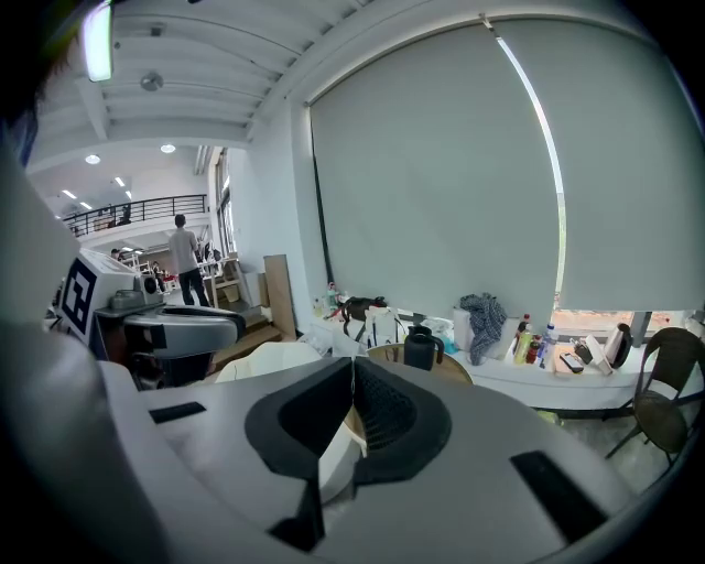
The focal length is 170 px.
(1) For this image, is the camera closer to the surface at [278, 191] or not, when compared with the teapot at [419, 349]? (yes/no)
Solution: no
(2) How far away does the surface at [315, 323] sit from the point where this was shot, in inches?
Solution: around 61.3 in
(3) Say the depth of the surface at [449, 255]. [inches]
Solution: around 34.9 in
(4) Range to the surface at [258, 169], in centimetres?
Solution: around 168.2 cm
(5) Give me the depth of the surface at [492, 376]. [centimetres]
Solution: around 64.2 cm
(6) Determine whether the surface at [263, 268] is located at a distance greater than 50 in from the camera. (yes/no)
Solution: yes
